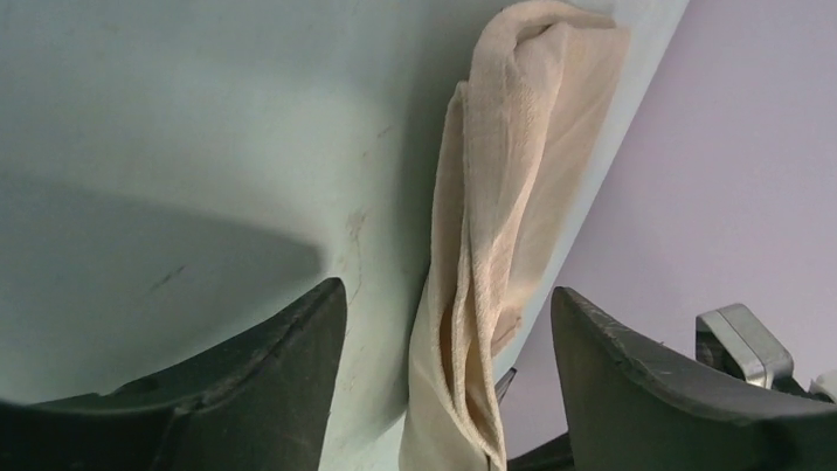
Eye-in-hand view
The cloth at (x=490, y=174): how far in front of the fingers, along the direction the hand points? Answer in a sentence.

The approach depth from the fingertips to the cloth is about 0.9in.

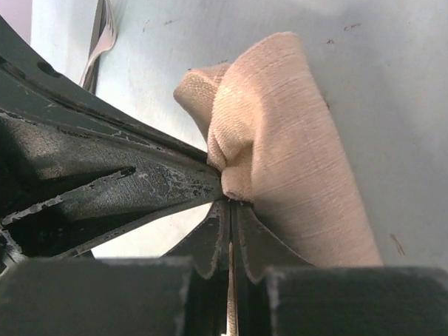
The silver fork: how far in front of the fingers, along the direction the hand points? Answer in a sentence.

The approach depth from the fingertips to the silver fork is about 6.5in.

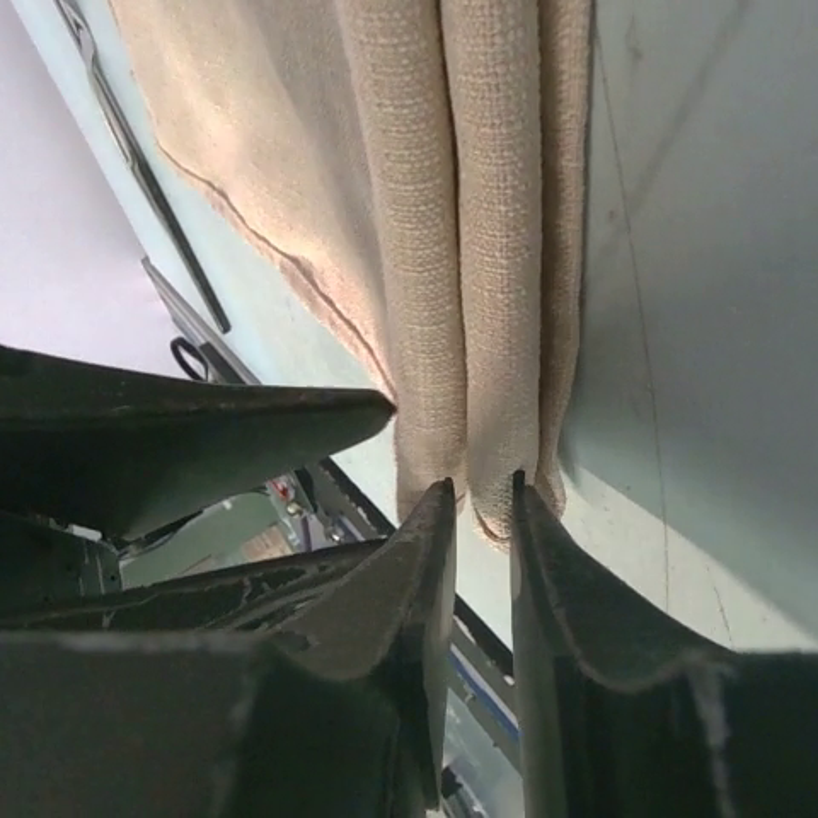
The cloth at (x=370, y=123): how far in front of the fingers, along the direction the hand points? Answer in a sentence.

The approach depth from the fingertips to the cloth is about 0.8in.

